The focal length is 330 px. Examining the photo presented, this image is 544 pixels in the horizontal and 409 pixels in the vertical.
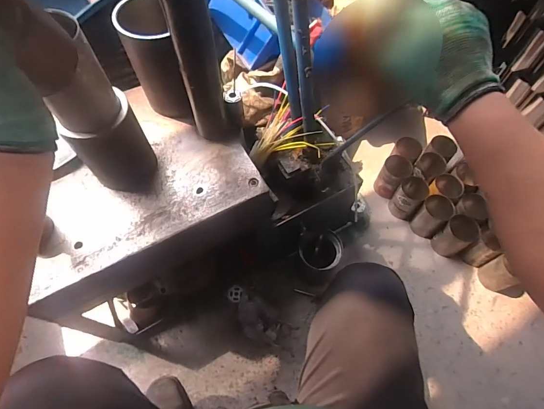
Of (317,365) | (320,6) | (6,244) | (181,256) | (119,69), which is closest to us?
(6,244)

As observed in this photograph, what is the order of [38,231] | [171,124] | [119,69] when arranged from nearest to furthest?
[38,231]
[171,124]
[119,69]

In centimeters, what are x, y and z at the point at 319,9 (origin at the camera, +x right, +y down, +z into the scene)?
(16.1, -64.2, 110.9)

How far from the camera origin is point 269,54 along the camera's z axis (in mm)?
843

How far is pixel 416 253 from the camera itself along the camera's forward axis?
1025 millimetres

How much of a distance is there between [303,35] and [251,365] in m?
0.798

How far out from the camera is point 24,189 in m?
0.332

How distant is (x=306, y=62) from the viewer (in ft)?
1.942

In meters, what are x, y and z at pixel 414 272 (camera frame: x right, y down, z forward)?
(0.452, 0.215, 1.006)

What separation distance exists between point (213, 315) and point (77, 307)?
38.5 centimetres

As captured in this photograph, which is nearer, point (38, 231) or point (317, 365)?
point (38, 231)

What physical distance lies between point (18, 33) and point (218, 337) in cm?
84.1

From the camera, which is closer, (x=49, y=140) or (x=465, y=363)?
(x=49, y=140)

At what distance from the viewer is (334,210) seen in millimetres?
1047

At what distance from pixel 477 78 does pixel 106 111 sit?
1.598ft

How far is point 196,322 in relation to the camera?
37.09 inches

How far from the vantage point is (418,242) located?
1.043 m

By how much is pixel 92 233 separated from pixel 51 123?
0.296m

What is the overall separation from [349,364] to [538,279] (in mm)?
282

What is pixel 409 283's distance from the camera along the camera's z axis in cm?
99.8

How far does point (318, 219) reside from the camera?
1.032m

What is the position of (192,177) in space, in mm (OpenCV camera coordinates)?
(-154, -51, 656)

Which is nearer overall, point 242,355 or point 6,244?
point 6,244
